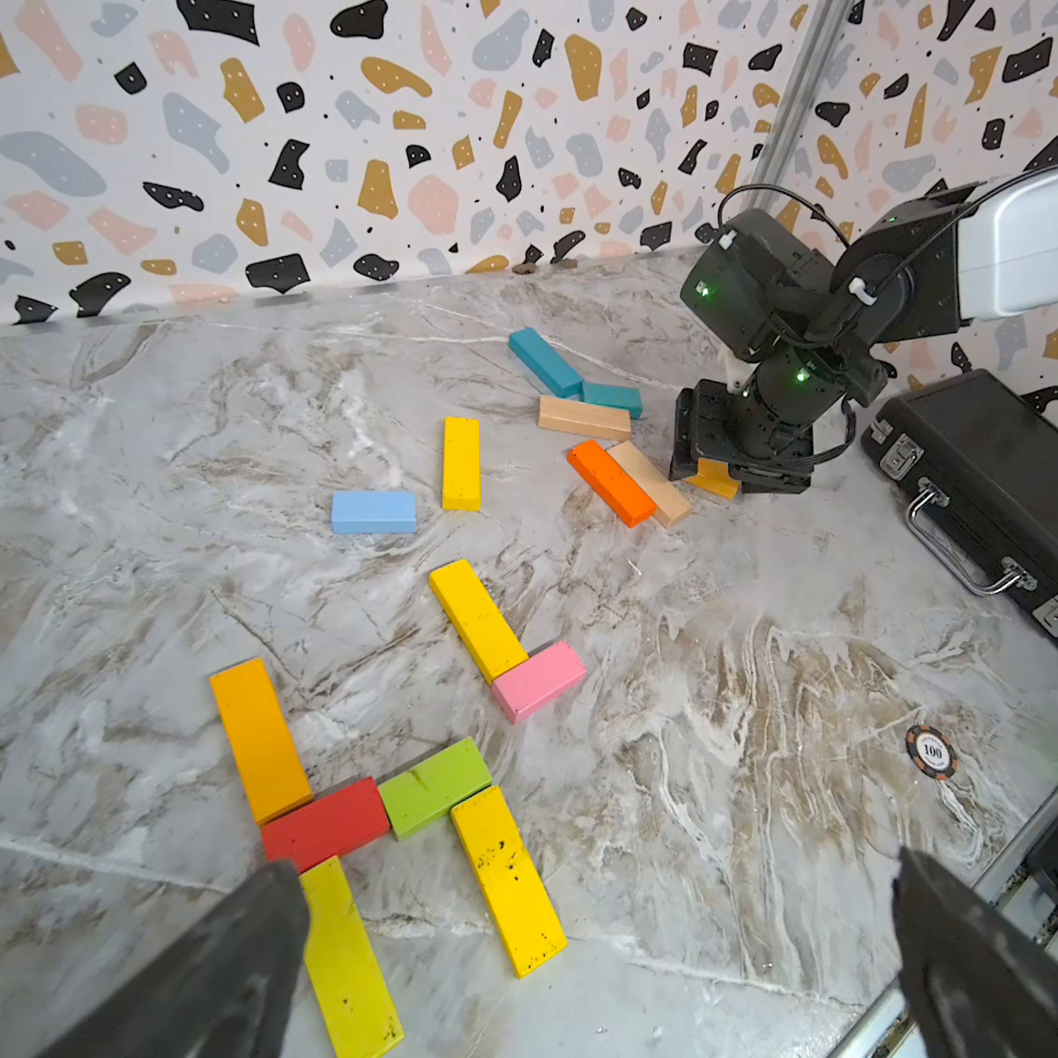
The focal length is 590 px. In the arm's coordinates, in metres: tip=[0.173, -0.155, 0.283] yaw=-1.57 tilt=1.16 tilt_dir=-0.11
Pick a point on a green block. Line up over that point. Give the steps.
Green block: at (437, 786)
Going straight down, the gripper lands at: (467, 1007)
Gap right in the picture ~ -0.031 m
Gap up in the picture ~ 0.097 m
Picture right, in the arm's axes = (cos(yaw), sin(yaw)) = (cos(-1.57), sin(-1.57)) = (0.001, -1.000)
Picture up, in the arm's axes = (-sin(yaw), cos(yaw)) = (1.000, 0.001)
Move = gap right * picture right + gap up * picture up = -0.031 * (0.001, -1.000) + 0.097 * (1.000, 0.001) = (0.097, 0.031) m
New position = tip + move = (0.173, -0.155) + (0.097, 0.031) = (0.270, -0.124) m
Length of the move = sqrt(0.097**2 + 0.031**2) = 0.102 m
Lined up before moving (within 0.02 m)? 0.102 >= 0.02, so no
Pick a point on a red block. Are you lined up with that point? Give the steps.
Red block: at (327, 821)
Going straight down, the gripper lands at: (467, 1007)
Gap right in the picture ~ -0.086 m
Gap up in the picture ~ 0.075 m
Picture right, in the arm's axes = (cos(yaw), sin(yaw)) = (cos(-1.57), sin(-1.57)) = (0.001, -1.000)
Picture up, in the arm's axes = (-sin(yaw), cos(yaw)) = (1.000, 0.001)
Move = gap right * picture right + gap up * picture up = -0.086 * (0.001, -1.000) + 0.075 * (1.000, 0.001) = (0.075, 0.086) m
New position = tip + move = (0.173, -0.155) + (0.075, 0.086) = (0.248, -0.069) m
Length of the move = sqrt(0.075**2 + 0.086**2) = 0.114 m
Lined up (within 0.02 m)? 0.114 >= 0.02, so no
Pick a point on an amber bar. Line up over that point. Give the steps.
Amber bar: at (259, 737)
Going straight down, the gripper lands at: (467, 1007)
Gap right in the picture ~ -0.134 m
Gap up in the picture ~ 0.115 m
Picture right, in the arm's axes = (cos(yaw), sin(yaw)) = (cos(-1.57), sin(-1.57)) = (0.001, -1.000)
Picture up, in the arm's axes = (-sin(yaw), cos(yaw)) = (1.000, 0.001)
Move = gap right * picture right + gap up * picture up = -0.134 * (0.001, -1.000) + 0.115 * (1.000, 0.001) = (0.115, 0.134) m
New position = tip + move = (0.173, -0.155) + (0.115, 0.134) = (0.288, -0.021) m
Length of the move = sqrt(0.115**2 + 0.134**2) = 0.177 m
Lined up before moving (within 0.02 m)? 0.177 >= 0.02, so no
